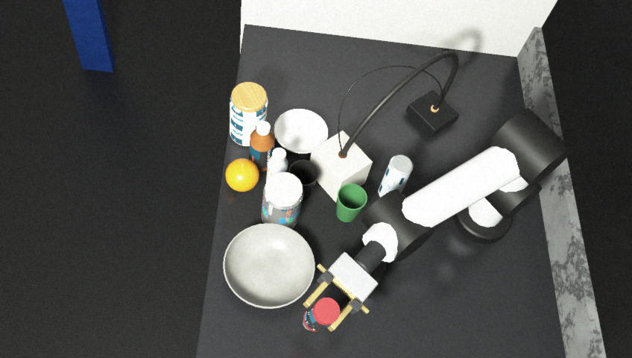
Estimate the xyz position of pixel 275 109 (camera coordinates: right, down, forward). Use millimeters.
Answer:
(-104, -178, 1599)

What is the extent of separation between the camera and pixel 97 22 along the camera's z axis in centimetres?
251.3

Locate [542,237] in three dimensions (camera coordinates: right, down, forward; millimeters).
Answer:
(542, 140, 1498)

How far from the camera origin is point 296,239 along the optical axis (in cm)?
137.2

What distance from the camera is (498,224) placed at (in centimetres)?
146.0

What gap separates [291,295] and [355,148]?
14.42 inches

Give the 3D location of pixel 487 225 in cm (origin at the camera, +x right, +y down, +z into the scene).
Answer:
(39.5, 10.8, 144.7)

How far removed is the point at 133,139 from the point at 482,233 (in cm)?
165.6

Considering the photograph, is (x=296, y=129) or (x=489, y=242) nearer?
(x=489, y=242)

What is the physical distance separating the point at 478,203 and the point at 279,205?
1.496ft

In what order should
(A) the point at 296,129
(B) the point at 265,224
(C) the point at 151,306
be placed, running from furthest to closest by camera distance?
(C) the point at 151,306, (A) the point at 296,129, (B) the point at 265,224

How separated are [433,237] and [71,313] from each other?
4.591ft

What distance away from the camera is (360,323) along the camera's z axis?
1333 millimetres

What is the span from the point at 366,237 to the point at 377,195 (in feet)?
0.754

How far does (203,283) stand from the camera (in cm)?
232.4

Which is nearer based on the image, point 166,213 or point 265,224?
point 265,224

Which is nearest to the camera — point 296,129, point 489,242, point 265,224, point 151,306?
point 265,224

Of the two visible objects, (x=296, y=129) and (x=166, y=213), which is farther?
(x=166, y=213)

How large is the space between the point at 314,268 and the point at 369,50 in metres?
0.704

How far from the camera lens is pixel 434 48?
1777 millimetres

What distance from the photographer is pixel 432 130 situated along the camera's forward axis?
5.230ft

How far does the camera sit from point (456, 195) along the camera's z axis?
4.064 feet

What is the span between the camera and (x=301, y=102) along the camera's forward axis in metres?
1.620
